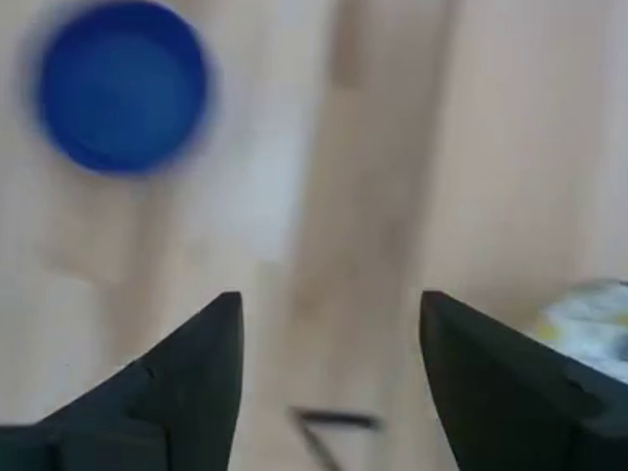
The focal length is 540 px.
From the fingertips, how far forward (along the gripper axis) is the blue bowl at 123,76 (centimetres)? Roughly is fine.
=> 30 centimetres.
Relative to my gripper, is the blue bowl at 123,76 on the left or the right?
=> Left.
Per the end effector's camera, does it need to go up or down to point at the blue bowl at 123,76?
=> Up.
